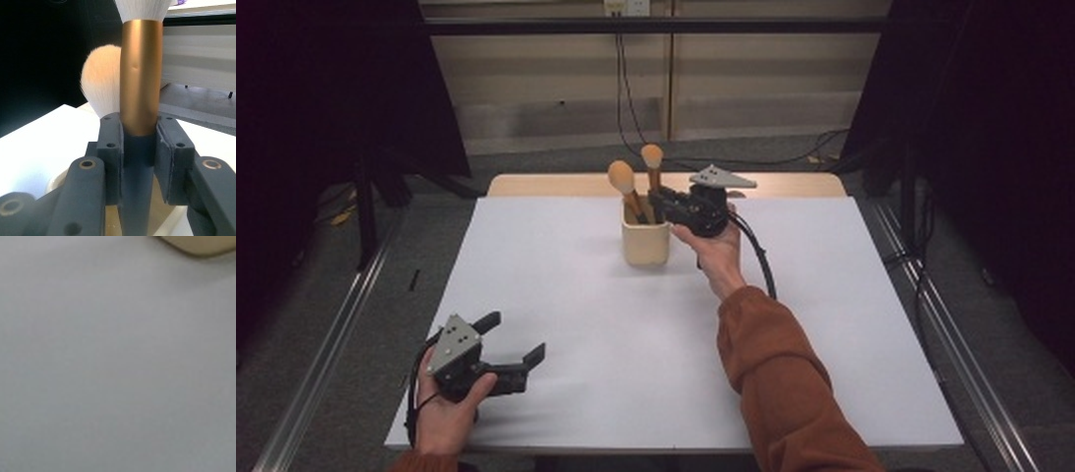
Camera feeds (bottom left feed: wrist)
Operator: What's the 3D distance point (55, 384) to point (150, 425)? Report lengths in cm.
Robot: 5.2 cm
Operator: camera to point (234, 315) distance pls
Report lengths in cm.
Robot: 27.3 cm
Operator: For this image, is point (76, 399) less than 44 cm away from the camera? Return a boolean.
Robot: true
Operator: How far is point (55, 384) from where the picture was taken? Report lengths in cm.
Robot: 22.8 cm
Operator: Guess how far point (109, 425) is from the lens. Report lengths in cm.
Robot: 20.6 cm
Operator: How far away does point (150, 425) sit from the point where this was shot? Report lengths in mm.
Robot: 205 mm
